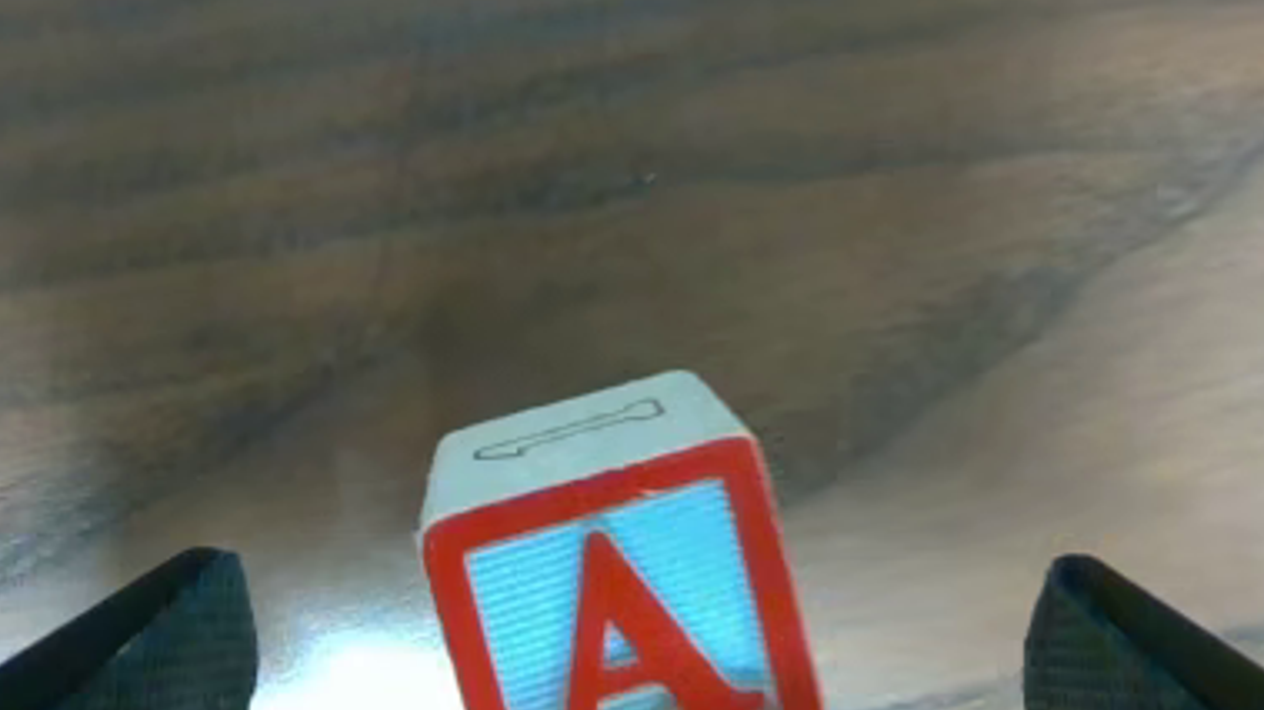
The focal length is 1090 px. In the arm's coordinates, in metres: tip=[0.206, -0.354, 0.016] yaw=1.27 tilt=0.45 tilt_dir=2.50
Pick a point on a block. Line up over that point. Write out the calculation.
Block: at (605, 561)
Going straight down, the gripper lands at: (621, 611)
Error right in the picture: about -0.002 m
Error up in the picture: about 0.008 m
Picture right, in the arm's axes = (cos(yaw), sin(yaw)) = (cos(1.27), sin(1.27)) = (0.296, 0.955)
Picture up, in the arm's axes = (-sin(yaw), cos(yaw)) = (-0.955, 0.296)
Move = error right * picture right + error up * picture up = -0.002 * (0.296, 0.955) + 0.008 * (-0.955, 0.296) = (-0.008, 0.000) m
Goal = tip + move = (0.206, -0.354) + (-0.008, 0.000) = (0.198, -0.354) m
Length of the move = sqrt((-0.008)^2 + 0.000^2) = 0.008 m
Lined up to begin with (within 0.02 m)? 0.008 < 0.02, so yes
